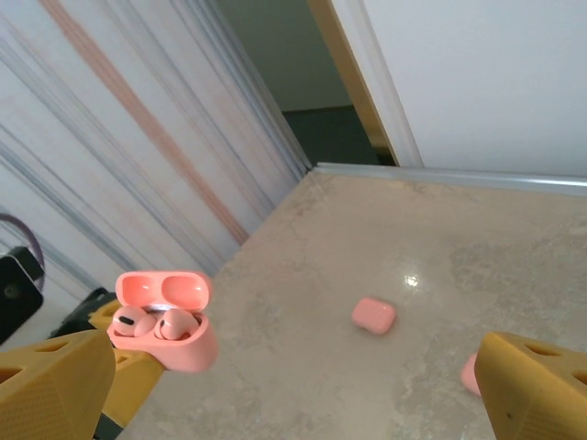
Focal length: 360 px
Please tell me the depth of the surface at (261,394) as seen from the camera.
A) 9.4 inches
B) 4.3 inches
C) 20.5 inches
C)
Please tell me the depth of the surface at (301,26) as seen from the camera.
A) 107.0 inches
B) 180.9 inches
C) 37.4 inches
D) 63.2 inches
A)
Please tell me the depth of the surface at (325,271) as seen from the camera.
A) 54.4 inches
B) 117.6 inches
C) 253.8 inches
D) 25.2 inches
D)
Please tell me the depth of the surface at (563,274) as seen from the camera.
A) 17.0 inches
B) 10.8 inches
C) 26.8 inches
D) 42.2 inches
A)
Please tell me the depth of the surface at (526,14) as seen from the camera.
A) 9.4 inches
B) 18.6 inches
B)
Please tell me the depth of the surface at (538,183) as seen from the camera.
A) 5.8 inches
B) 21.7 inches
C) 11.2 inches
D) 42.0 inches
B)
